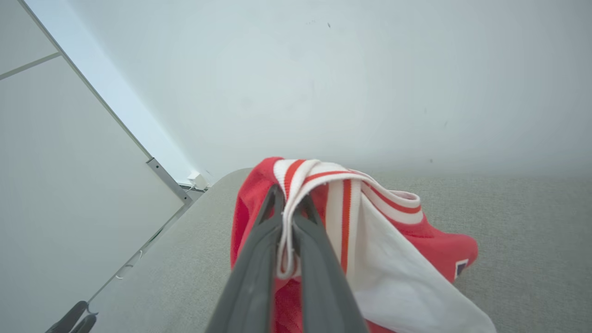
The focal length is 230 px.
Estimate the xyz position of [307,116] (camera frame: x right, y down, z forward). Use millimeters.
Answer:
(31, -180, 601)

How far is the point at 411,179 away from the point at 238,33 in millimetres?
524

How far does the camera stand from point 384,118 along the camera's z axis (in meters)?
0.502

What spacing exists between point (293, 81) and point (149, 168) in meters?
0.857

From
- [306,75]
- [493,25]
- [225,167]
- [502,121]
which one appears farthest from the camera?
[225,167]

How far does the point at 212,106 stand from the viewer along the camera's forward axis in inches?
30.12

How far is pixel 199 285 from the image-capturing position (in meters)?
0.369

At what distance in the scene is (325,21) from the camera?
436 mm

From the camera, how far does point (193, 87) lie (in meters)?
0.756

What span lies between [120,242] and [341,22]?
1.147m

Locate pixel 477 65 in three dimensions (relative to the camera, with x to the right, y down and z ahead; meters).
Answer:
(0.303, -0.198, 0.364)

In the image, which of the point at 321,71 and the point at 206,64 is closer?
the point at 321,71

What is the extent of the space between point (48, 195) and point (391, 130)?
3.659ft

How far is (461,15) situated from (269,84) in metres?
0.419

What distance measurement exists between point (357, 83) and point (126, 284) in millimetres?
675

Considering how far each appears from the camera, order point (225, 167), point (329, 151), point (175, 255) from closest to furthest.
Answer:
point (175, 255) → point (329, 151) → point (225, 167)

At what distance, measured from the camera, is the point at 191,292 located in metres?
0.367

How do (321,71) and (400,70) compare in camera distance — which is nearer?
(400,70)

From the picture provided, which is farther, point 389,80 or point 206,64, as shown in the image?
point 206,64

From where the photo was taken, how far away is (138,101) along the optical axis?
0.941 meters

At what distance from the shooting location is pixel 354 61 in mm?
457

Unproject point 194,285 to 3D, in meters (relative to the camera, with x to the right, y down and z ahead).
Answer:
(-0.173, 0.171, 0.376)

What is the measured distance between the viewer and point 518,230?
232 millimetres
